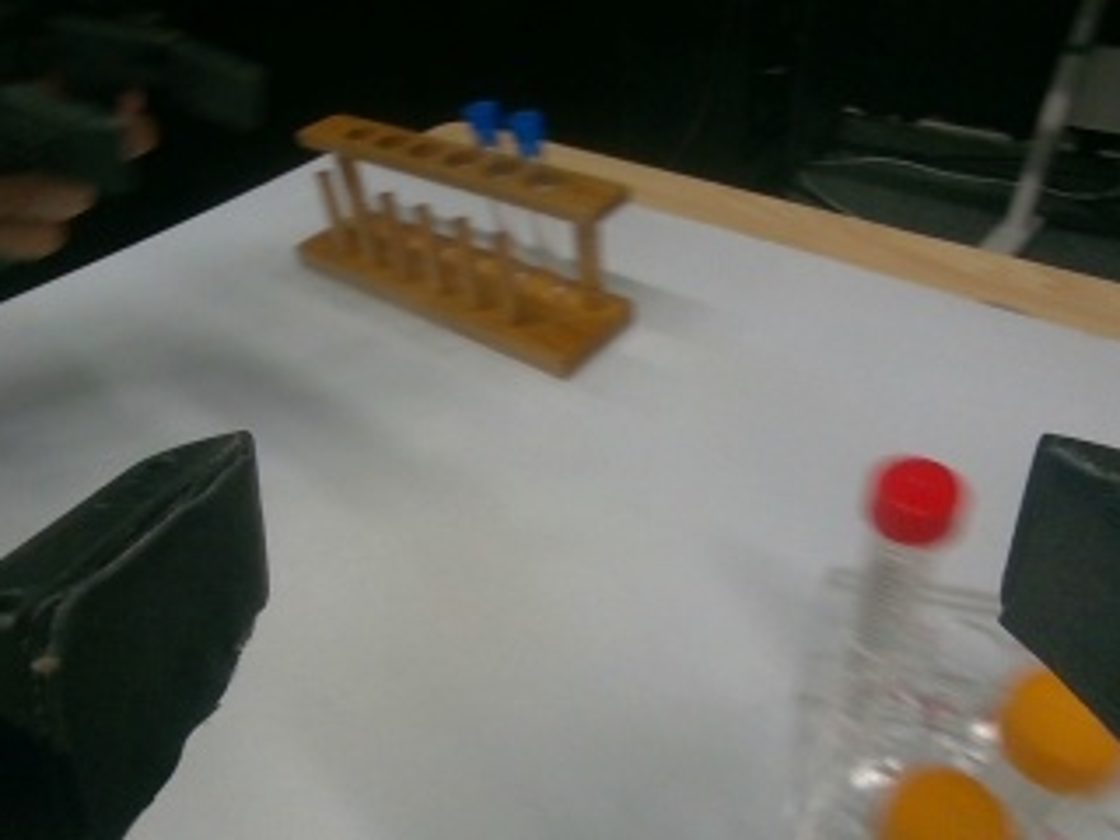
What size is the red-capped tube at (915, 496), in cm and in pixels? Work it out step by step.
True size ≈ 2.1 cm
Edges: (906, 545), (923, 460)
Apparent size = √((923 - 906)² + (545 - 460)²) = 87 px
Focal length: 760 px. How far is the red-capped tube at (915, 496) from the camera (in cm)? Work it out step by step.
Distance = focal length · true size / apparent size = 760 · 2.1 / 87 = 18.3 cm
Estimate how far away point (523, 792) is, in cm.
25.4
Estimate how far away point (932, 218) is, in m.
1.72
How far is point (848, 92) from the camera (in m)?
2.06
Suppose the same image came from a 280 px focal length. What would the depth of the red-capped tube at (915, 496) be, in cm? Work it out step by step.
Distance = focal length · true size / apparent size = 280 · 2.1 / 87 = 6.8 cm
